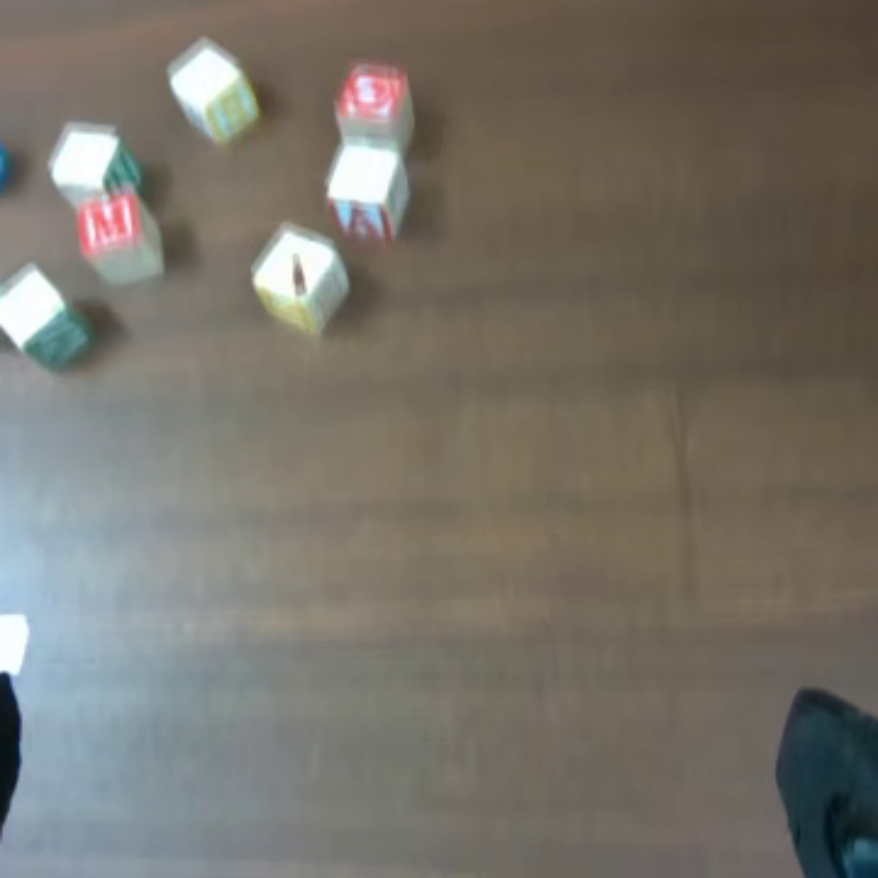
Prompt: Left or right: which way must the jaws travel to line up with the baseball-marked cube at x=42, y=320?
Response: left

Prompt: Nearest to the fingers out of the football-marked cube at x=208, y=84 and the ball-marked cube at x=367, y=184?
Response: ball-marked cube

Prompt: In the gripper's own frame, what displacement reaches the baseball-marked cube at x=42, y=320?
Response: Left 17.1 cm / down 3.4 cm / forward 28.9 cm.

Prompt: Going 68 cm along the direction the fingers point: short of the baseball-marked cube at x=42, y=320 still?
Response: Nope.

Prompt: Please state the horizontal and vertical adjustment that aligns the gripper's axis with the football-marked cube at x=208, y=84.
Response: Left 10.3 cm / up 6.8 cm.

